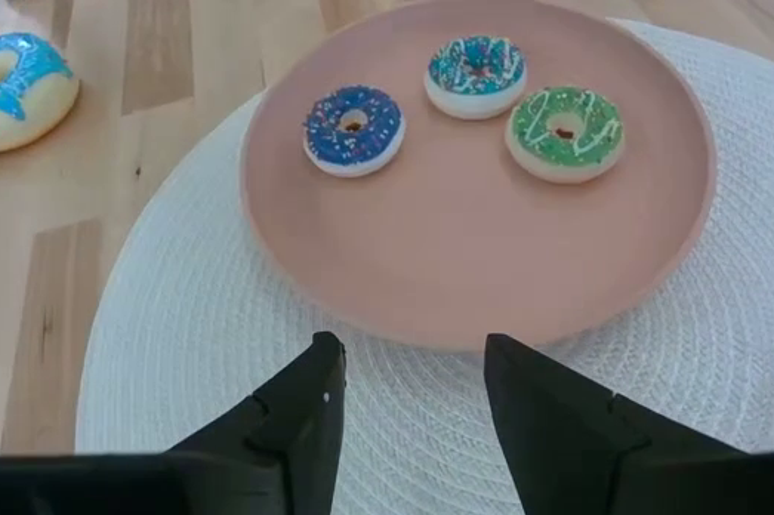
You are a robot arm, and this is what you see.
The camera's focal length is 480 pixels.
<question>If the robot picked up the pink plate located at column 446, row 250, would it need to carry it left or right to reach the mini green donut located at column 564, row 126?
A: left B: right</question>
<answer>B</answer>
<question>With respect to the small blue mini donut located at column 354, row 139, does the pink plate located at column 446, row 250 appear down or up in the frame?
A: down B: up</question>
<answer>A</answer>
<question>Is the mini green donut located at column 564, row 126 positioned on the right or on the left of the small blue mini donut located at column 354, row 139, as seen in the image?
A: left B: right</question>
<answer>B</answer>
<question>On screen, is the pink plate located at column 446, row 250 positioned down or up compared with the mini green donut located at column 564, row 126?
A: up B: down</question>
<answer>B</answer>
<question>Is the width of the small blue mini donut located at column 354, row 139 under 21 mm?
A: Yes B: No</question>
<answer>B</answer>
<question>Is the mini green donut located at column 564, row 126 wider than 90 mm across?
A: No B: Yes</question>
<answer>A</answer>
